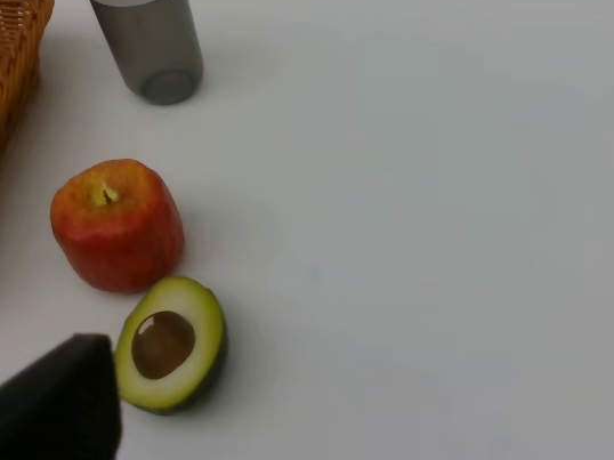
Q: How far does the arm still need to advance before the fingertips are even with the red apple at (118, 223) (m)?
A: 0.265 m
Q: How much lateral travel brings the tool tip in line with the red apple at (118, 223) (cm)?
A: 14.6 cm left
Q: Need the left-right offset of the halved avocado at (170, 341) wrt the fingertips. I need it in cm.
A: 10.7 cm left
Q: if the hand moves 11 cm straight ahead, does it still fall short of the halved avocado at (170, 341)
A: yes
